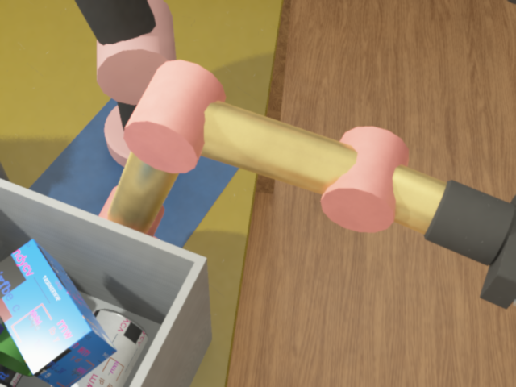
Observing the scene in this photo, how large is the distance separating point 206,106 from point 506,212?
0.923 ft

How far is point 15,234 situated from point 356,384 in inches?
46.35

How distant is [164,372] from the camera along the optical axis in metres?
0.684

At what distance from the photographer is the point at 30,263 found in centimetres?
71.7

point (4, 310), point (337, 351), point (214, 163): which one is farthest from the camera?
point (337, 351)

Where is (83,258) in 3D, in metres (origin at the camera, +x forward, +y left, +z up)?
(0.799, 0.207, -0.077)

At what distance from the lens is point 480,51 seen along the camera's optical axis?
8.081ft

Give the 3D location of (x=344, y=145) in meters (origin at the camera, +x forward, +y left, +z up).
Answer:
(0.627, -0.081, 0.045)

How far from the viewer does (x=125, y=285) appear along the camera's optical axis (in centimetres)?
81.6

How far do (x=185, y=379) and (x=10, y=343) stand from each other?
202 millimetres

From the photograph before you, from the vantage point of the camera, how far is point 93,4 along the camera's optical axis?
0.775 metres

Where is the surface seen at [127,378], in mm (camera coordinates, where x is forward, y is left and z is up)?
(836, 161, -229)

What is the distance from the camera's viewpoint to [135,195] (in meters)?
0.694

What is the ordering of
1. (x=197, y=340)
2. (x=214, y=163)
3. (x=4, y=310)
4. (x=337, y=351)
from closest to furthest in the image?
1. (x=4, y=310)
2. (x=197, y=340)
3. (x=214, y=163)
4. (x=337, y=351)

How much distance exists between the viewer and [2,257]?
0.881 metres

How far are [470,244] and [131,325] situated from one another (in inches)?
16.20

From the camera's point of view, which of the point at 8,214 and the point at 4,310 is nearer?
the point at 4,310

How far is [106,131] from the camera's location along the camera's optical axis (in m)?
1.013

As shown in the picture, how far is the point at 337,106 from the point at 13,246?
5.212ft

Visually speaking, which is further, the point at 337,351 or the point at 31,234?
the point at 337,351

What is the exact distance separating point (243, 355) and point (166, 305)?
102.8 centimetres

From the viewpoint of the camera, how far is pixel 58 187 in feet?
3.262

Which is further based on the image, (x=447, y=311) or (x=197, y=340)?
(x=447, y=311)
